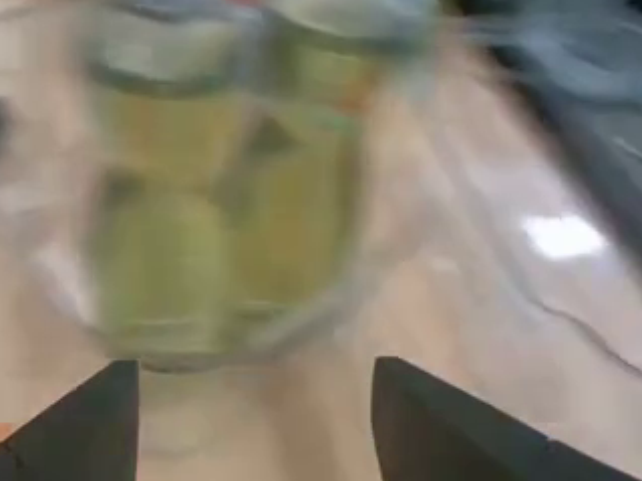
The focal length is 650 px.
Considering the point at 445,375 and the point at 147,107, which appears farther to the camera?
the point at 445,375

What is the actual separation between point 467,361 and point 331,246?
0.128 meters

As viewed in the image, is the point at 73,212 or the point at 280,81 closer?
the point at 280,81

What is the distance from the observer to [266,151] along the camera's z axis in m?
0.273

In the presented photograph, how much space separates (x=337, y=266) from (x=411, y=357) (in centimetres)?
8.8

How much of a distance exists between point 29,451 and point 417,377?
5.7 centimetres

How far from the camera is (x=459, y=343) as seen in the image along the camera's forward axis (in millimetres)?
403

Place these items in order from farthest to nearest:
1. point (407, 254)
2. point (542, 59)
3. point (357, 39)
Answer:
1. point (542, 59)
2. point (407, 254)
3. point (357, 39)

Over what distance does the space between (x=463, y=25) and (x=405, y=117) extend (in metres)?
0.167

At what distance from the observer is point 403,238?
1.484 ft

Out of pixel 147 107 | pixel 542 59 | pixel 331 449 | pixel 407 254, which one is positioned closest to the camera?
pixel 147 107

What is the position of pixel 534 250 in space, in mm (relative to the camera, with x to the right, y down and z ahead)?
(139, 8, 468)

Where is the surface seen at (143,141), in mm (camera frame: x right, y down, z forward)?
(-59, -33, 213)

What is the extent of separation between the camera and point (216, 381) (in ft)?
1.143

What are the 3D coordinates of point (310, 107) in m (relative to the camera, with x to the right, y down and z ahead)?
(-0.005, -0.050, 0.252)

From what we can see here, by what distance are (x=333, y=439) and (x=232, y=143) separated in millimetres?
178

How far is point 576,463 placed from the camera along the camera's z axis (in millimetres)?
74

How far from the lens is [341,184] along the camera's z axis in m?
0.296

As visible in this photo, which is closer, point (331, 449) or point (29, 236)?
point (331, 449)

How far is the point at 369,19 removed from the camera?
230 mm

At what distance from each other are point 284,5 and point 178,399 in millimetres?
207

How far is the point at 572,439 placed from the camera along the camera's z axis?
14.79 inches

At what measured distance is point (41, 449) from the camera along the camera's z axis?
0.212 feet
